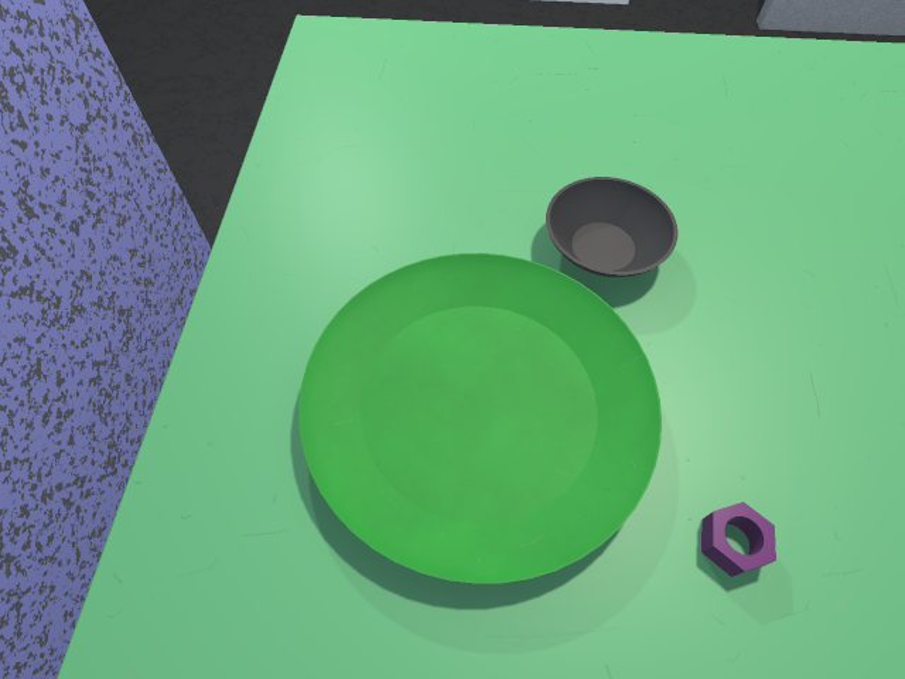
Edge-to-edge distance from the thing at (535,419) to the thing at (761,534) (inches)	1.7
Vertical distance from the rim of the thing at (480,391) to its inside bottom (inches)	0.8
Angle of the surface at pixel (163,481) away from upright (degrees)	90
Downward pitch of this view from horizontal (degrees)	58
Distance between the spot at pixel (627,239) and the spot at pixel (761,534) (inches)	10.4
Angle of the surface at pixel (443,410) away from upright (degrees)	90
